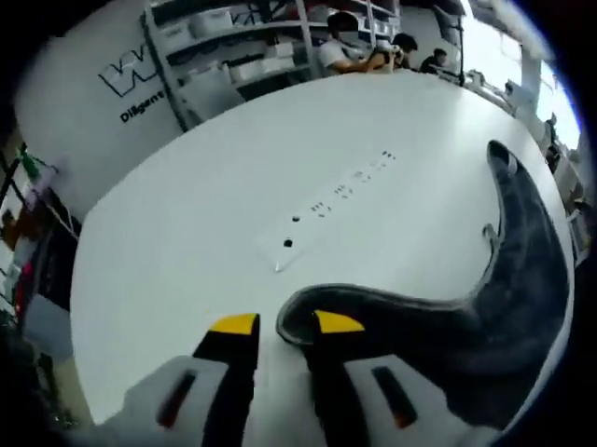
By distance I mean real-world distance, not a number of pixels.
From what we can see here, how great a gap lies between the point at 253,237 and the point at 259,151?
0.20 m

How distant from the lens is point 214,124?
0.54m

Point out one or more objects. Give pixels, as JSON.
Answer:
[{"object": "towel", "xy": [504, 307]}]

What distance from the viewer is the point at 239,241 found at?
232 mm

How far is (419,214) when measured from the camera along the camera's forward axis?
21.5cm

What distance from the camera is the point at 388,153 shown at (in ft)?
0.99

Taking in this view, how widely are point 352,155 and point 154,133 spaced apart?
2270 millimetres

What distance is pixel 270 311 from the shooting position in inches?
6.91

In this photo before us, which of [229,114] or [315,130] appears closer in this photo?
[315,130]

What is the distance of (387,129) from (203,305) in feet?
1.49

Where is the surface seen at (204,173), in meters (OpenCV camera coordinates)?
(-0.178, -0.100, 0.346)

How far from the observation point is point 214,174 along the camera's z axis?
337 millimetres

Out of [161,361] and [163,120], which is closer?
[161,361]

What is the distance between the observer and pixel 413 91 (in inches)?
23.25

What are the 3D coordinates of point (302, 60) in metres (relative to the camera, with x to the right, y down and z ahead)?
(0.092, -2.151, 1.889)

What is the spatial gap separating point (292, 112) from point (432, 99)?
2.003 feet

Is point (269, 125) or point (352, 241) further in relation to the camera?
point (269, 125)

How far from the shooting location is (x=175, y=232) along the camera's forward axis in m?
0.26
